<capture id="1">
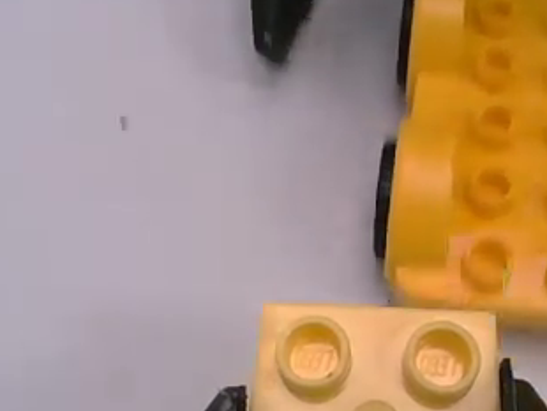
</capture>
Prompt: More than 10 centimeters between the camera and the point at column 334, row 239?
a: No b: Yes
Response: b: Yes

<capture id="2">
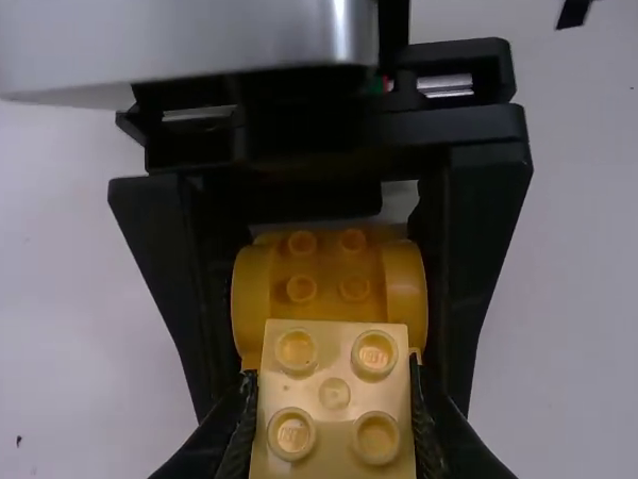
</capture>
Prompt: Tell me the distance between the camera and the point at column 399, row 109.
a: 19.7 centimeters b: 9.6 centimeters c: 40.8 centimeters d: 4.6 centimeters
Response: b: 9.6 centimeters

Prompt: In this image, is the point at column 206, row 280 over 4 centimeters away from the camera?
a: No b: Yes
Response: b: Yes

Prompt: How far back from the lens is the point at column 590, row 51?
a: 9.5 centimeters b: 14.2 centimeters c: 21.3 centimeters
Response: c: 21.3 centimeters

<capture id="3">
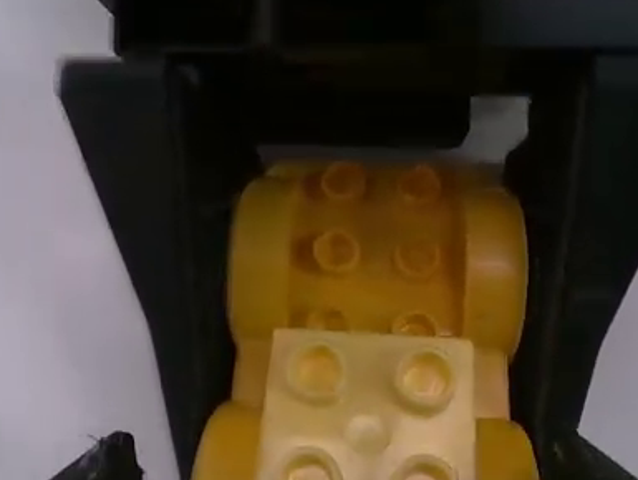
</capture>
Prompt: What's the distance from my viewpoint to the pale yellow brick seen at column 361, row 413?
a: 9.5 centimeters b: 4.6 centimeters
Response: a: 9.5 centimeters

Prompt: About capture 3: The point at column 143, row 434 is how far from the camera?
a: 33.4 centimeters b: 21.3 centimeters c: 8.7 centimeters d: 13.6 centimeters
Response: d: 13.6 centimeters

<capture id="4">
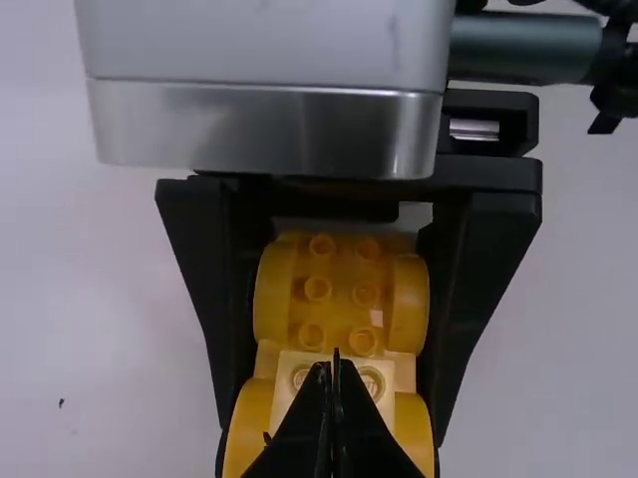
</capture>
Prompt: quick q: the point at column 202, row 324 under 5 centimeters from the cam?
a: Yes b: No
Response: b: No

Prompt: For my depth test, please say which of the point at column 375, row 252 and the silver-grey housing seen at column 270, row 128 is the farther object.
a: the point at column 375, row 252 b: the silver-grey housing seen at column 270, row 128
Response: a: the point at column 375, row 252

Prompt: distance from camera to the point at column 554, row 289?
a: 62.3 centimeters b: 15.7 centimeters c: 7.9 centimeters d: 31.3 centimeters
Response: b: 15.7 centimeters

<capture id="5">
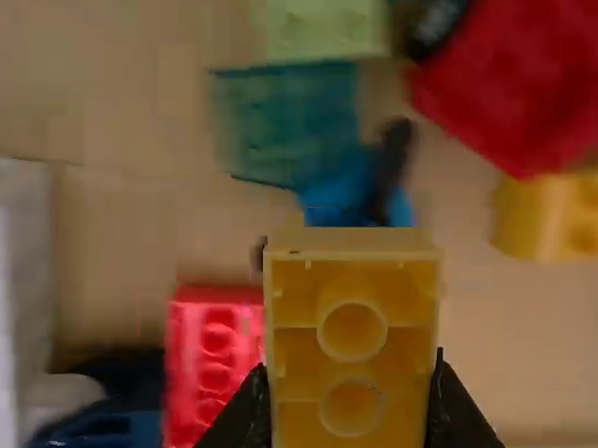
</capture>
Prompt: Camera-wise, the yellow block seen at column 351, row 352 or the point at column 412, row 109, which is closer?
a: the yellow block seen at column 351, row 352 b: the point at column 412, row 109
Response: a: the yellow block seen at column 351, row 352

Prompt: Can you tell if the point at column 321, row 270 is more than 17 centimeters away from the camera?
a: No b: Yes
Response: a: No

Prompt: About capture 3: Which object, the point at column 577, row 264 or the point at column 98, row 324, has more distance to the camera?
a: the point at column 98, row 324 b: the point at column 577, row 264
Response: a: the point at column 98, row 324

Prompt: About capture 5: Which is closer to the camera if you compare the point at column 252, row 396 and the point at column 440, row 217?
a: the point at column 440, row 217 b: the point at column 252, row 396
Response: b: the point at column 252, row 396

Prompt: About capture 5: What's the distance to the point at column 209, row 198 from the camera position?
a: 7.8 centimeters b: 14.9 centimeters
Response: b: 14.9 centimeters

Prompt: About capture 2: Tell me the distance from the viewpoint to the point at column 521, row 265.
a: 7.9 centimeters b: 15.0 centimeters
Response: b: 15.0 centimeters

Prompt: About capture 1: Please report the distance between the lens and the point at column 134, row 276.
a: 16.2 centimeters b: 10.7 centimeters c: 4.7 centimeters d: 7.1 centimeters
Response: a: 16.2 centimeters

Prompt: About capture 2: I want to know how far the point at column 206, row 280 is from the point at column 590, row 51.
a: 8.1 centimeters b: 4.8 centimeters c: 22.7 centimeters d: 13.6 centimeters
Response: c: 22.7 centimeters

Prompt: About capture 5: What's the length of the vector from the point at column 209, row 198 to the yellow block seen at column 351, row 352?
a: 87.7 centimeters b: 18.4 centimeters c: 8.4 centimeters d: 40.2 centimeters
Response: c: 8.4 centimeters

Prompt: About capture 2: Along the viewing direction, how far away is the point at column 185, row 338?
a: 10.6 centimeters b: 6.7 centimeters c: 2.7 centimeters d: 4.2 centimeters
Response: a: 10.6 centimeters

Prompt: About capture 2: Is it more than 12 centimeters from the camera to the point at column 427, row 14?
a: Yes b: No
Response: a: Yes

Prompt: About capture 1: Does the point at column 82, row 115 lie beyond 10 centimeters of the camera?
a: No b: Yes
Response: b: Yes

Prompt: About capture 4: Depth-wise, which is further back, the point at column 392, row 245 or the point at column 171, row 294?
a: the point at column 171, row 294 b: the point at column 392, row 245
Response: a: the point at column 171, row 294

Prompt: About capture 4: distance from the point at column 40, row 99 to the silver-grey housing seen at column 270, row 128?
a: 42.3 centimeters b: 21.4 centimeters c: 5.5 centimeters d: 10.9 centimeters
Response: b: 21.4 centimeters

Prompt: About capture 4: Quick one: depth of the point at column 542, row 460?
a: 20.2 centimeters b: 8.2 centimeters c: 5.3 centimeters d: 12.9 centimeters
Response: d: 12.9 centimeters

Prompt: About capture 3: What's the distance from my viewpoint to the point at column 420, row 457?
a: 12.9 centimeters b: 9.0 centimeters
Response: b: 9.0 centimeters

